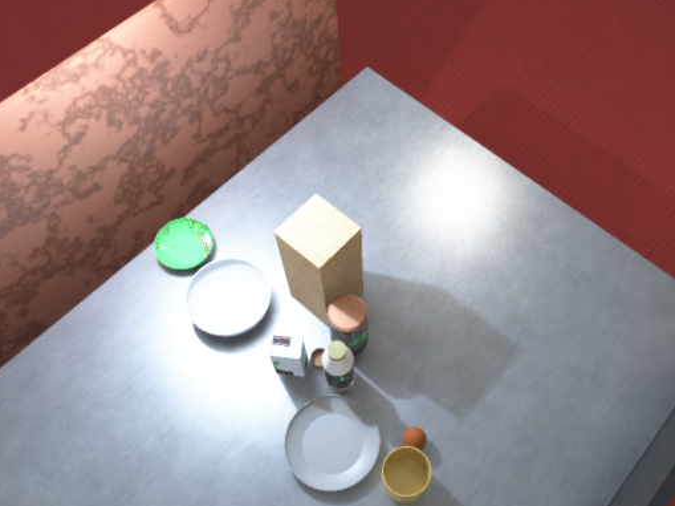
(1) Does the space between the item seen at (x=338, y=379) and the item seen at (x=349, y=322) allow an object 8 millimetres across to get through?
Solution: yes
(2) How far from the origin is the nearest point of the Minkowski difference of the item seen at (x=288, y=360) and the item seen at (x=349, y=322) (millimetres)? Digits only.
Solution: 46
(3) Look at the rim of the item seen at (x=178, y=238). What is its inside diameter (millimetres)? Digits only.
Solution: 105
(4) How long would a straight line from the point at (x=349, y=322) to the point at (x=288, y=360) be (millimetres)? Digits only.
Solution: 120
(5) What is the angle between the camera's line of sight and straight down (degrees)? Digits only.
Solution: 29
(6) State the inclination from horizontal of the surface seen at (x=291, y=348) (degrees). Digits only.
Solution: 0
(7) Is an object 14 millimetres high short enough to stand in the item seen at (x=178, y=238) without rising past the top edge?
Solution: yes
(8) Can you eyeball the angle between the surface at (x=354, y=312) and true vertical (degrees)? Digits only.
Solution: 90
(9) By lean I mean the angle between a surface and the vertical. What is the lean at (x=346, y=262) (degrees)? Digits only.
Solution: 0
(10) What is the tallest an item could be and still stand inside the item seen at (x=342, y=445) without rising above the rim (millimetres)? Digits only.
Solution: 16
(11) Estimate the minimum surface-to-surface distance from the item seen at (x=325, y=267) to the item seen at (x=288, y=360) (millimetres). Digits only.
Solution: 65
